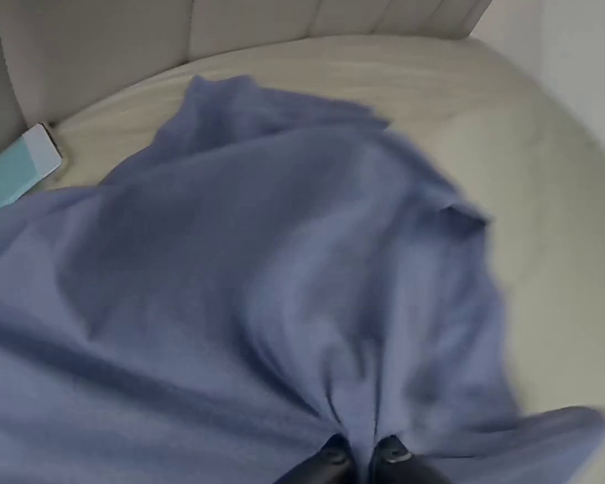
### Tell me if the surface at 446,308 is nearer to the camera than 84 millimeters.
No

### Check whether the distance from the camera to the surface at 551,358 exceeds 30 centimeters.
No

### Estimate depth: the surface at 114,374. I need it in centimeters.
12.0 centimeters

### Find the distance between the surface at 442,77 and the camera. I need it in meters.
0.380 meters

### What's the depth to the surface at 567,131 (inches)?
18.9 inches

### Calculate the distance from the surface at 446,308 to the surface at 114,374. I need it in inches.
7.2 inches

